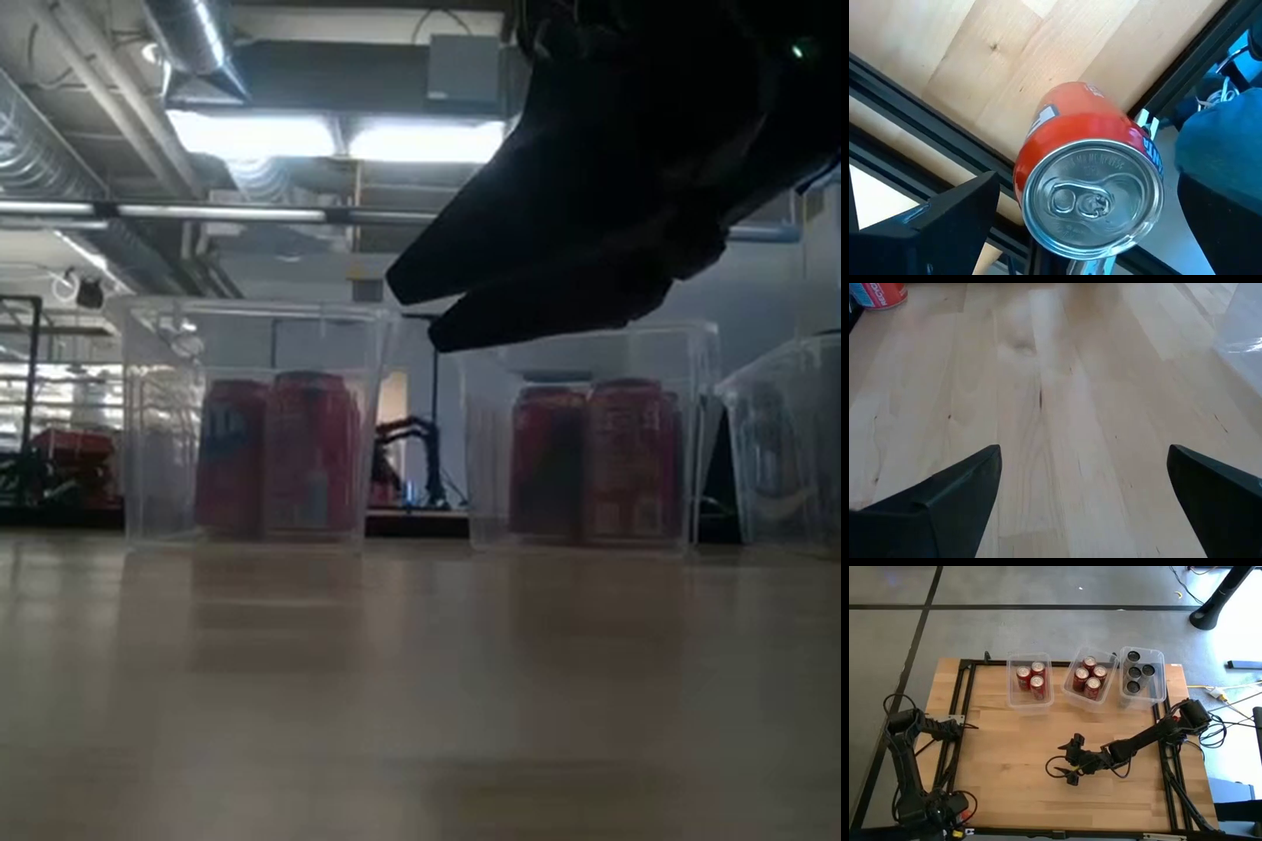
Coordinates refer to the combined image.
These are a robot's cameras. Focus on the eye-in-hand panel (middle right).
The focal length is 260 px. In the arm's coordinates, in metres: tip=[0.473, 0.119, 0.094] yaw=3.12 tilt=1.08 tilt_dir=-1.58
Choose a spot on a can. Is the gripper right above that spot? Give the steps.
Can: at (876, 288)
Going straight down, the gripper lands at: (1082, 530)
Error right in the image ≈ -0.254 m
Error up in the image ≈ 0.284 m
Image right, in the arm's axes = (cos(yaw), sin(yaw)) = (cos(3.12), sin(3.12)) = (-1.000, 0.022)
Image up, in the arm's axes = (-sin(yaw), cos(yaw)) = (-0.022, -1.000)
Move = error right · image right + error up · image up = -0.254 · (-1.000, 0.022) + 0.284 · (-0.022, -1.000) = (0.248, -0.290) m
Target = tip + move = (0.473, 0.119) + (0.248, -0.290) = (0.721, -0.171) m
Distance to move = √(0.248² + (-0.290)²) = 0.382 m
Lined up (within 0.02 m)? 0.382 ≥ 0.02, so no
